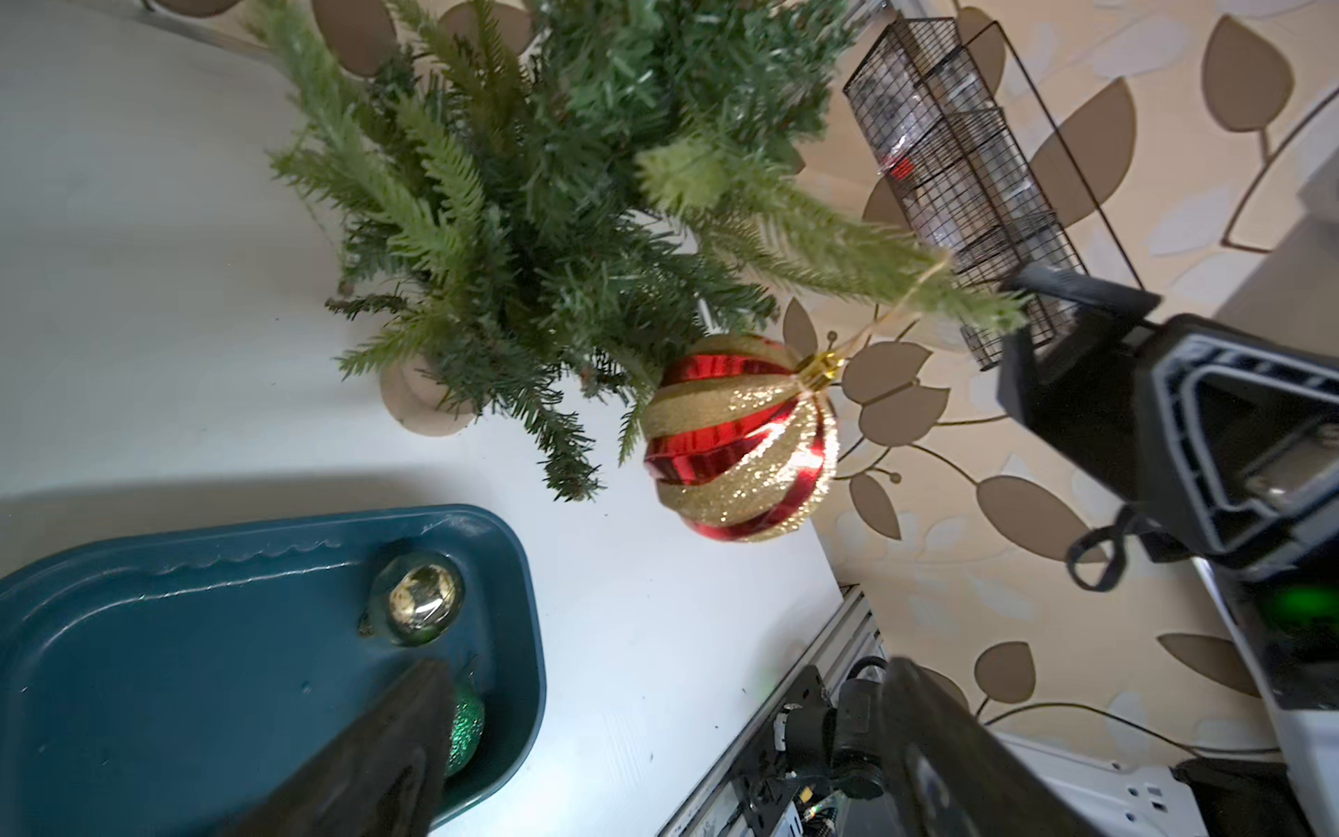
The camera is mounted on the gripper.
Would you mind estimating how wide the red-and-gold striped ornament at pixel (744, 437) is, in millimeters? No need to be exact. 78
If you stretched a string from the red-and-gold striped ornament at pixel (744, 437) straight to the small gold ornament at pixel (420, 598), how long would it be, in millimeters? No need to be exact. 247
